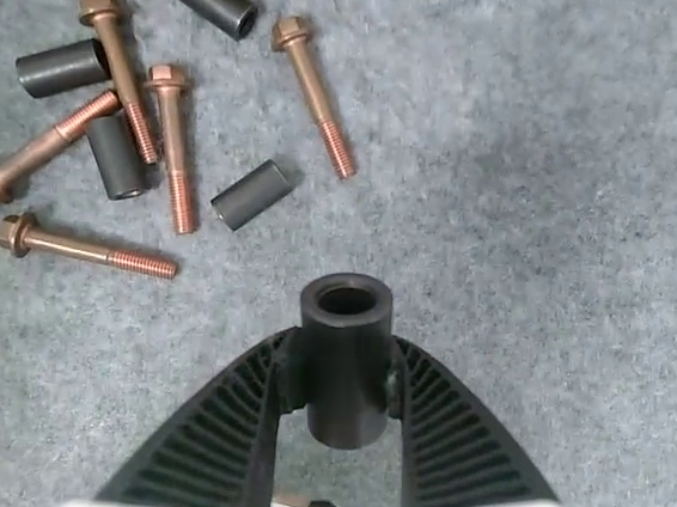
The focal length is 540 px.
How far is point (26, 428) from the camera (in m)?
0.25
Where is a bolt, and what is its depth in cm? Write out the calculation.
Position in the image: (293, 32)
Edge pixels: (285, 18), (332, 165)
Size in the image = √((332 - 285)² + (165 - 18)²) = 154 px
Actual size ≈ 6.7 cm
Distance = focal length × actual size / size in the image = 540 × 6.7 / 154 = 23.5 cm
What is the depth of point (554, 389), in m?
0.28
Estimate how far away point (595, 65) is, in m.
0.27
